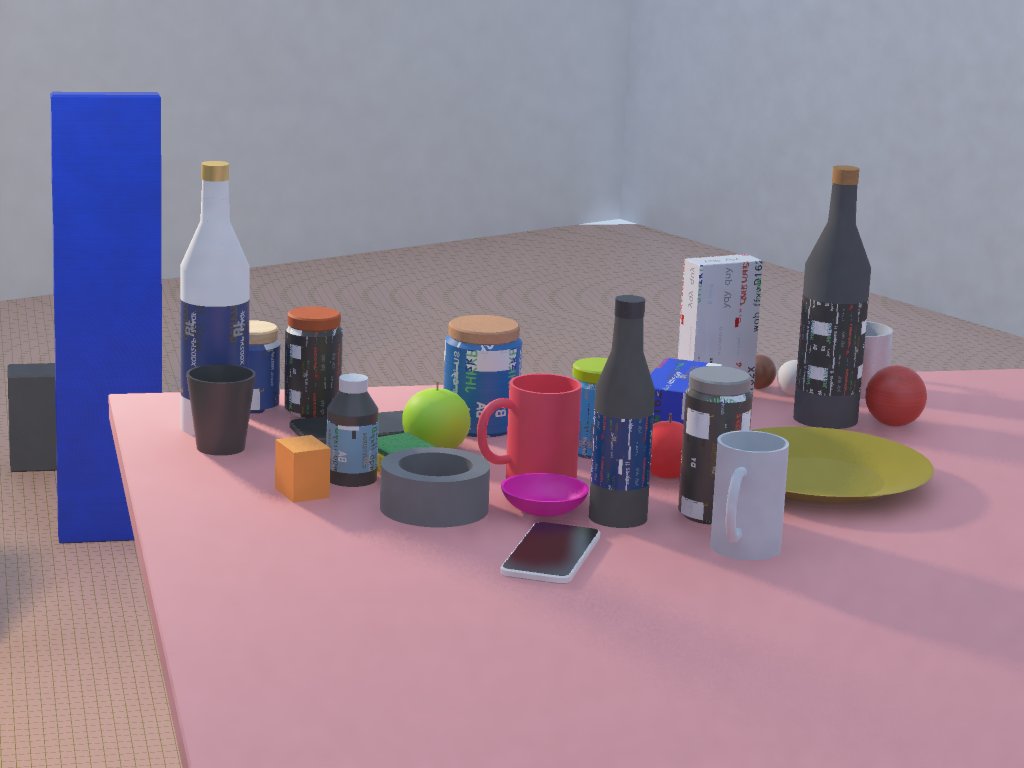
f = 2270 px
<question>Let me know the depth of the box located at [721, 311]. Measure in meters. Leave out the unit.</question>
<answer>2.67</answer>
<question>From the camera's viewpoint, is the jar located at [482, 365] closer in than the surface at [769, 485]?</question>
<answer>no</answer>
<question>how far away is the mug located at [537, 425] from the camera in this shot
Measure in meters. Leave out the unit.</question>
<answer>2.37</answer>
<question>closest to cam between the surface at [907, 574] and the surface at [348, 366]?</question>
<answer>surface at [907, 574]</answer>
